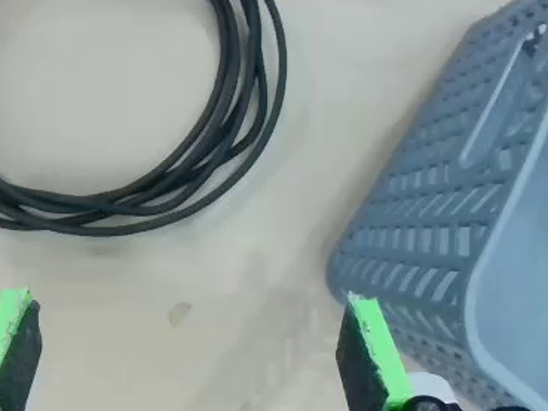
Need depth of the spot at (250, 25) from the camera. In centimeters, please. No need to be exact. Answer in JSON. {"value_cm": 25}
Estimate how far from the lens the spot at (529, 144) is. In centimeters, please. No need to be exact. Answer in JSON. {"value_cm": 16}
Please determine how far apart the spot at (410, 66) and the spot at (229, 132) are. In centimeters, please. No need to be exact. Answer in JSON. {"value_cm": 12}
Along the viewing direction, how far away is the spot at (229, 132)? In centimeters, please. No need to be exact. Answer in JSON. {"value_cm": 25}
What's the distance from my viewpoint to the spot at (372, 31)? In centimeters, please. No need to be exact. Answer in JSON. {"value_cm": 29}
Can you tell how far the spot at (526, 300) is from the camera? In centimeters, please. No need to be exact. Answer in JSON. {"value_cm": 31}
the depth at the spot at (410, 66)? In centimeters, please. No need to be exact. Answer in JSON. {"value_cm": 29}
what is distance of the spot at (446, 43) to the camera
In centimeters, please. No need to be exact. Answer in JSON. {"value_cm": 30}
